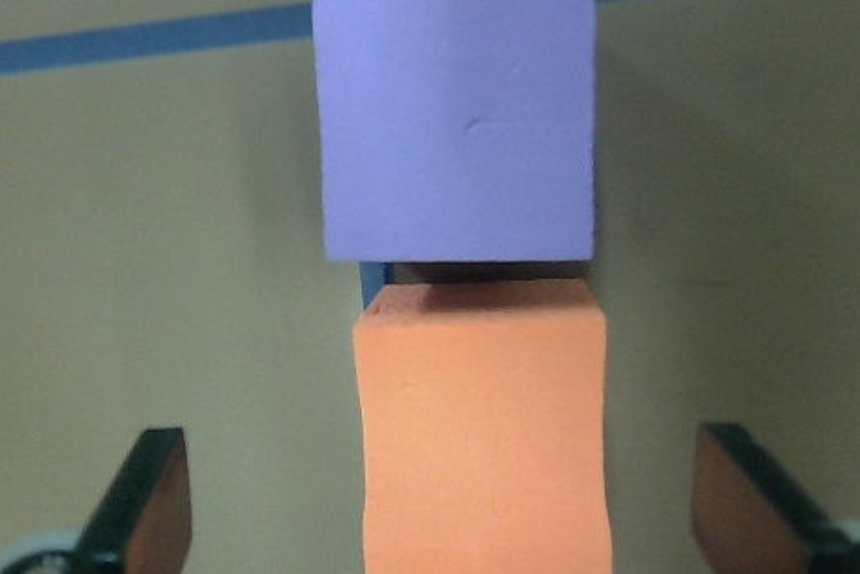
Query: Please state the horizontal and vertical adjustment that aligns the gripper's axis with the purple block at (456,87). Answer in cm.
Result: Move the gripper 0.4 cm right and 6.6 cm up.
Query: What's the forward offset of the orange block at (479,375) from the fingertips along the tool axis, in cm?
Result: Close to 3.2 cm.
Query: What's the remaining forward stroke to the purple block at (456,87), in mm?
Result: 32 mm in the pointing direction.
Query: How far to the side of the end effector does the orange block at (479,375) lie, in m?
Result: Roughly 0.010 m right.
